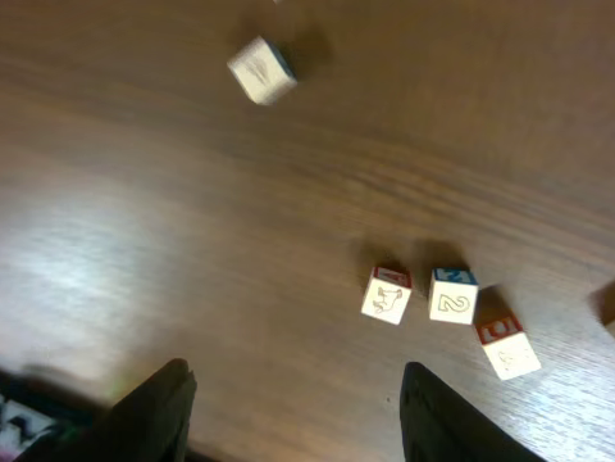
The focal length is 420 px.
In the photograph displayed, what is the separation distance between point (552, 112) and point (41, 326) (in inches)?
20.02

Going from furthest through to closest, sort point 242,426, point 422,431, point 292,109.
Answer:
point 242,426 > point 292,109 > point 422,431

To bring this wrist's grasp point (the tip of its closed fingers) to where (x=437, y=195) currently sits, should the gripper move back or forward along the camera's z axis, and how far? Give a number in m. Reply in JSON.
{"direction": "forward", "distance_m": 0.220}

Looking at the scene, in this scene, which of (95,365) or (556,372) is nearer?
(556,372)

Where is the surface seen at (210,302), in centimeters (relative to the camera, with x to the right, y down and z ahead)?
(-8.9, 6.5, 38.0)

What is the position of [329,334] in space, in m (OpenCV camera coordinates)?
(0.019, 0.089, 0.362)

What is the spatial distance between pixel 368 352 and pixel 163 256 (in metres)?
0.20

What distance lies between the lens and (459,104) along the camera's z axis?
0.974ft

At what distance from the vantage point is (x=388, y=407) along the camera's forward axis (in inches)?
14.45

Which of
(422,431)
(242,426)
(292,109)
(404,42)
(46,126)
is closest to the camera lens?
(422,431)

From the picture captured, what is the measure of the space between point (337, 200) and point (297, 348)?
0.14 meters

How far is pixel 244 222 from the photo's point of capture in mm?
353

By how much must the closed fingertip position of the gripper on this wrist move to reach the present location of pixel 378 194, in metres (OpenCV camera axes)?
(0.058, -0.063, 0.229)

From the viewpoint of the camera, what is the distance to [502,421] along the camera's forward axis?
348mm

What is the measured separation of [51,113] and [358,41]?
278 millimetres

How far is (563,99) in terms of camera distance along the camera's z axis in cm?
28.3

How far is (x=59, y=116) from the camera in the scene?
1.200ft

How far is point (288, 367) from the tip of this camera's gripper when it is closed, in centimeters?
29.9

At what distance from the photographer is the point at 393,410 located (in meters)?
0.37

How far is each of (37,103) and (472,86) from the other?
368 mm

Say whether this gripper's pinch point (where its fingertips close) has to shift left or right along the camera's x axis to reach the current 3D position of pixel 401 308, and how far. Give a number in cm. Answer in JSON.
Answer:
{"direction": "right", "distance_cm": 7.3}

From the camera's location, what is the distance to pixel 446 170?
0.31 m

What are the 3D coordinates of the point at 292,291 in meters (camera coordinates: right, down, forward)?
(-0.013, 0.052, 0.359)

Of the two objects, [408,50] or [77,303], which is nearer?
[408,50]

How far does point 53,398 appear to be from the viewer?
17.90 inches

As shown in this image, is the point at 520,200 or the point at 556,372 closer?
the point at 520,200

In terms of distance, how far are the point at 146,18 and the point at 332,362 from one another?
327 millimetres
